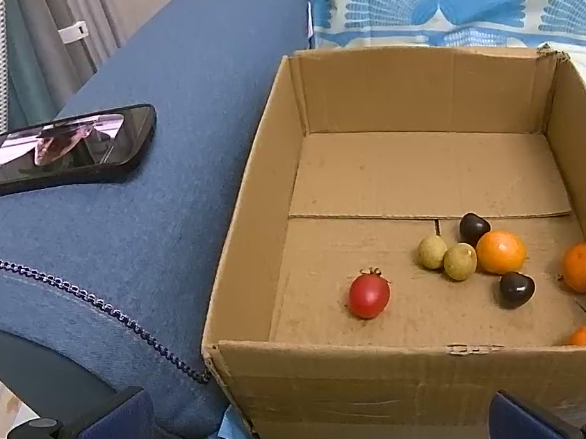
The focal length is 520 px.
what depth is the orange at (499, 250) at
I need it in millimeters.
392 mm
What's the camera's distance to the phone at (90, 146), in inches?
13.6 in
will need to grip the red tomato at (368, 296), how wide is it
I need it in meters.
0.034 m
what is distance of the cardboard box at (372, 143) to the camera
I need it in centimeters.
53.6 cm
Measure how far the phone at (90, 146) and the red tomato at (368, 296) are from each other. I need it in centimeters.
23.5 cm
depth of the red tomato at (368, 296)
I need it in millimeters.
383 mm
